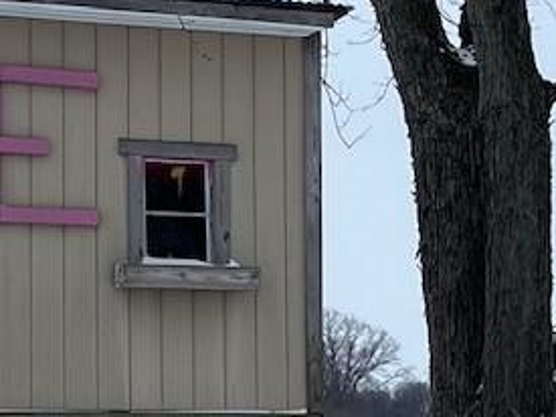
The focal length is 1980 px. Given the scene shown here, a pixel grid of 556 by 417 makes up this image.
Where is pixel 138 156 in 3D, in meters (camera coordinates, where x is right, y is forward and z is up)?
(-0.89, 12.62, 0.33)

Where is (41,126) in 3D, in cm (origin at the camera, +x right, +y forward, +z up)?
(-148, 1238, 51)

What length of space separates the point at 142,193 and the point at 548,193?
3.26 meters

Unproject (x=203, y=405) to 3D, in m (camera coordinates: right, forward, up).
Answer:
(-0.48, 12.60, -1.26)

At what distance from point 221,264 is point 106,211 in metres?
0.82

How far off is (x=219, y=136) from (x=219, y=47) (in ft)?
1.97

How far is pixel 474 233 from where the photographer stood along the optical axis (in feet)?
47.5

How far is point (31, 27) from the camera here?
12.4 m

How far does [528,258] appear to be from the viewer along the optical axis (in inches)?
550

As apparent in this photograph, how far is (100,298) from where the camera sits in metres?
12.4

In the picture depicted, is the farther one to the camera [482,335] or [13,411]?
[482,335]

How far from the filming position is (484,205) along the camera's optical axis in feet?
47.5

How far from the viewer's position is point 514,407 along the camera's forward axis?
13.7m

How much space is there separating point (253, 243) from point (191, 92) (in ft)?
3.49

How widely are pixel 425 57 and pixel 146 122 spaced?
2.82m

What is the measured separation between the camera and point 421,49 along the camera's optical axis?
48.1ft

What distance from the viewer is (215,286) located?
1257 cm

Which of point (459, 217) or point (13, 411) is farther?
point (459, 217)

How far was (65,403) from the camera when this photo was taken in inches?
482

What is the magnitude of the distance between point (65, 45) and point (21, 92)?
17.1 inches
